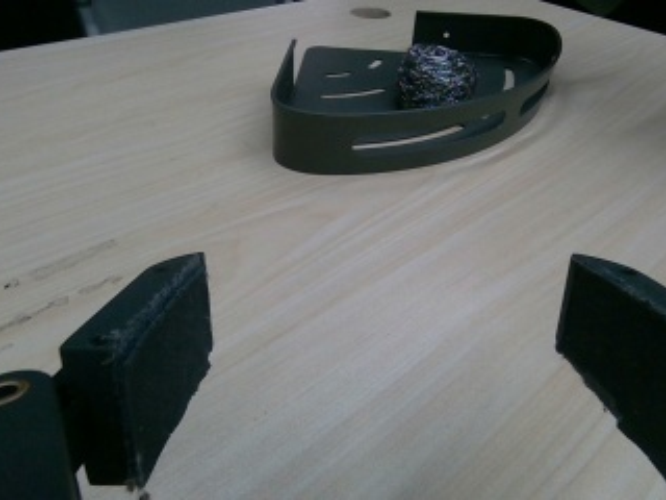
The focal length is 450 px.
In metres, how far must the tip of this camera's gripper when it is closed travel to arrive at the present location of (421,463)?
0.082

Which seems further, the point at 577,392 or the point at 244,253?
the point at 244,253

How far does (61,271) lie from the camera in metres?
0.220

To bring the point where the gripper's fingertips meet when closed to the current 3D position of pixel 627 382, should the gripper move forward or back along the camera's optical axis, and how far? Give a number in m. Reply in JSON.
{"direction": "back", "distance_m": 0.036}

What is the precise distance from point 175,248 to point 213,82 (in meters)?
0.201

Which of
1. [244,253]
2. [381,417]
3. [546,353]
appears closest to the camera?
[381,417]

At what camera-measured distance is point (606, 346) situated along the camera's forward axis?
82 mm

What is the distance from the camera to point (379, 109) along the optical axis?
351 mm

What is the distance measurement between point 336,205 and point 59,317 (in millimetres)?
148

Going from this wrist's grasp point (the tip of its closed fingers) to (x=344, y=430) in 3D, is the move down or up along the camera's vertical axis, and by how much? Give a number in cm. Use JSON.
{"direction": "down", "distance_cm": 5.9}

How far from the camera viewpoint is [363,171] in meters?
0.284

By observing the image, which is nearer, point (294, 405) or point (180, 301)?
point (180, 301)

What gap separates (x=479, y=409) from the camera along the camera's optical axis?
0.172 metres

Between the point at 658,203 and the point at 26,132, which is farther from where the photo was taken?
the point at 26,132

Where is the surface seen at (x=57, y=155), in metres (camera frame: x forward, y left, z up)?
(0.293, 0.177, 0.061)

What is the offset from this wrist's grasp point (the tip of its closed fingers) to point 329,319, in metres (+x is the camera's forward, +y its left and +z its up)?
(0.089, 0.014, -0.024)

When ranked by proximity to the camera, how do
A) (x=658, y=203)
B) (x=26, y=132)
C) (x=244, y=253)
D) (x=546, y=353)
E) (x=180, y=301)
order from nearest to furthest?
(x=180, y=301) → (x=546, y=353) → (x=244, y=253) → (x=658, y=203) → (x=26, y=132)

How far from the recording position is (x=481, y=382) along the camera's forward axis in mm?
181

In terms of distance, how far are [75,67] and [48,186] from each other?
0.179m

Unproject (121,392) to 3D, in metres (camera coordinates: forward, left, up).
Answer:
(0.065, 0.030, -0.021)

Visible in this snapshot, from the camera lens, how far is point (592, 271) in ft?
0.277

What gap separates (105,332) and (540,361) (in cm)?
17.4

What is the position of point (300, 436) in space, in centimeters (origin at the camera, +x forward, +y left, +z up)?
(16.4, 1.2, -6.8)

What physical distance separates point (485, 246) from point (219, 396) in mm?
153

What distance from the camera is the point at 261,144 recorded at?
0.308m

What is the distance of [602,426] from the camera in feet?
0.550

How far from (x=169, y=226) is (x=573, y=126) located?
0.300 meters
